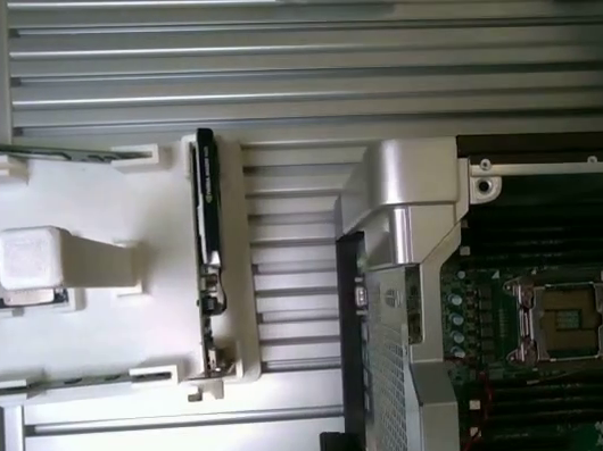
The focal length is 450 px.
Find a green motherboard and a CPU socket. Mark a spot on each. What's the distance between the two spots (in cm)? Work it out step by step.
Green motherboard: pixel (556, 294), depth ≈ 35.6 cm
CPU socket: pixel (570, 312), depth ≈ 35.7 cm
Difference in the image plane ≈ 1.9 cm
Depth difference = 35.7 - 35.6 = 0.1 cm
Distance = sqrt(difference in the image plane^2 + depth difference^2) = sqrt(1.9^2 + 0.1^2) = 1.9 cm
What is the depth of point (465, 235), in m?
0.34
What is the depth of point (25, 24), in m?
0.36
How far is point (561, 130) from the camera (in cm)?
37.6
